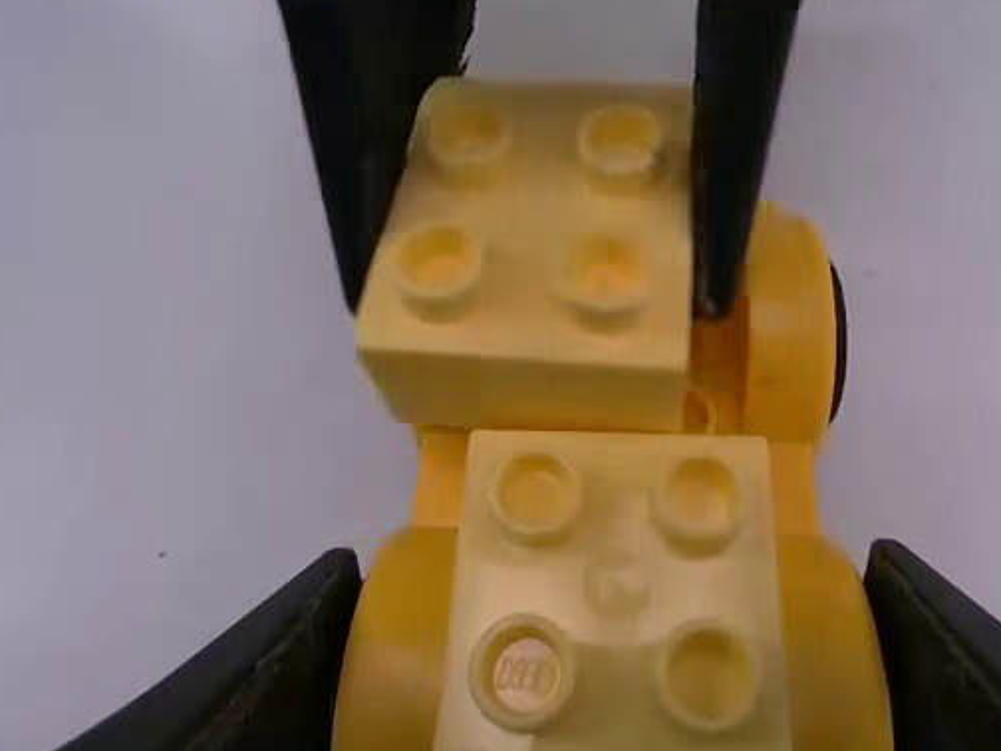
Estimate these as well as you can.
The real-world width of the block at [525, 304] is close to 32mm.
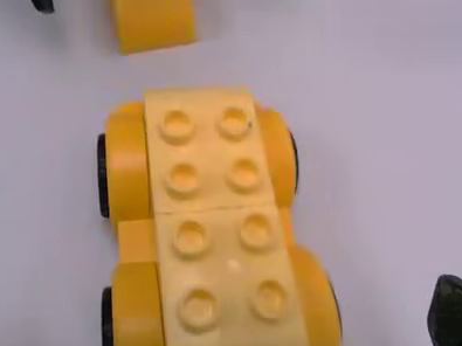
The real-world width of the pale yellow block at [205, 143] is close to 31mm.
